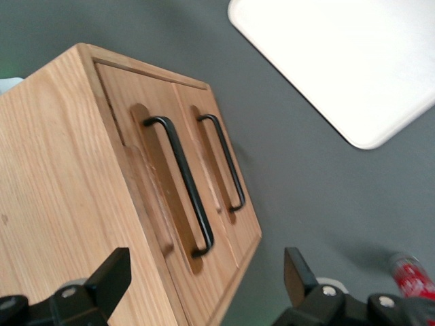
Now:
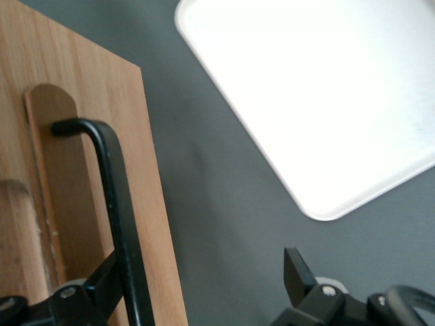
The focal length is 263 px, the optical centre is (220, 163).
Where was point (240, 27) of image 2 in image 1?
[281, 11]
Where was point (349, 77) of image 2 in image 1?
[374, 33]
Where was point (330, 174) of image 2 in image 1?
[369, 112]
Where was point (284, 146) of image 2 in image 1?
[329, 97]
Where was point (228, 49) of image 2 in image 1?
[274, 30]
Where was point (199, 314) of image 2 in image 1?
[278, 239]
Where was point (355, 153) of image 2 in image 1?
[387, 92]
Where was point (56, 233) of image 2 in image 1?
moved
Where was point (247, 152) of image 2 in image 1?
[299, 107]
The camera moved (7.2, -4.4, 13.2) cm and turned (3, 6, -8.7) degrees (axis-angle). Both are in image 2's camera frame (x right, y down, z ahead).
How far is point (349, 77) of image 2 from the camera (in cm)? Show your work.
Same point in image 1: (374, 33)
Lens distortion: small
With the camera's turn undone = (374, 33) rotated by (-3, -6, 8.7) degrees = (352, 77)
Parallax in x = 352 - 349 = 3 px, too small to triangulate
Depth by eye ≈ 34.5 cm
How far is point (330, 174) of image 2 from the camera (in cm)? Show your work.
Same point in image 1: (369, 112)
Lens distortion: small
With the camera's turn undone = (369, 112) rotated by (-3, -6, 8.7) degrees = (338, 148)
Parallax in y = 148 - 174 = -26 px
Pixels from centre = 148 - 163 = -15 px
Depth = (focal length * move down - pixels from centre * move ahead) / parallax = (263 * (-4.4) - (-15) * 13.2) / (-26) = (-1157.2 - (-198)) / (-26) = -959.2 / (-26) = 36.9 cm
